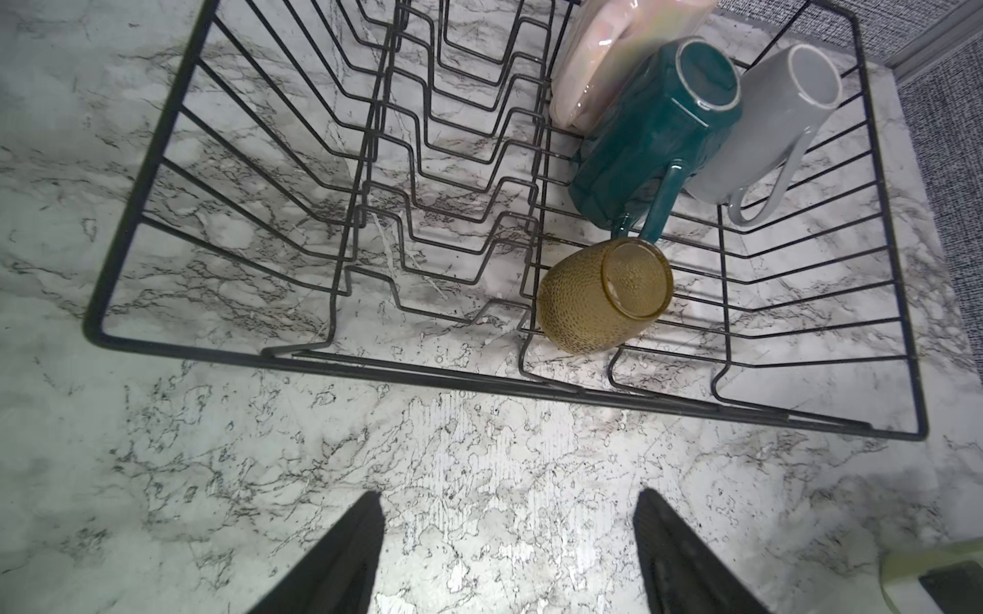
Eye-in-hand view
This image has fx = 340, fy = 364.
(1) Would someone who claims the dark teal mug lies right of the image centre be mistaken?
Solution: no
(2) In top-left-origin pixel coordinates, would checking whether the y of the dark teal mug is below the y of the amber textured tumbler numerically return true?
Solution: yes
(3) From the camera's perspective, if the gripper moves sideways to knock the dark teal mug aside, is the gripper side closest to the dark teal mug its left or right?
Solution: right
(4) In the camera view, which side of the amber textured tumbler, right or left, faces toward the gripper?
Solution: left
